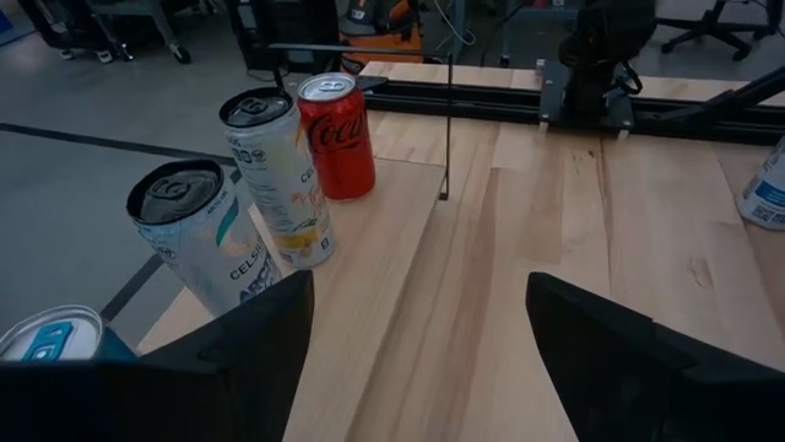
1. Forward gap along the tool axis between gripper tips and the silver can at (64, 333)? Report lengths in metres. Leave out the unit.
0.061
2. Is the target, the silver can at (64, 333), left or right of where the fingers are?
left
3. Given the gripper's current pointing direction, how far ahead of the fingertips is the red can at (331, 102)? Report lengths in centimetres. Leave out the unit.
27.4
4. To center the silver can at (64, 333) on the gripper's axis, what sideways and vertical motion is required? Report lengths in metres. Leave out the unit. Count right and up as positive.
(-0.168, -0.057)
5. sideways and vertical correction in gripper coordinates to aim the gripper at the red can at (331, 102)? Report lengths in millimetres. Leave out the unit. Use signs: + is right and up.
(-68, 37)
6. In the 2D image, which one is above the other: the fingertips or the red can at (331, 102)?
the red can at (331, 102)
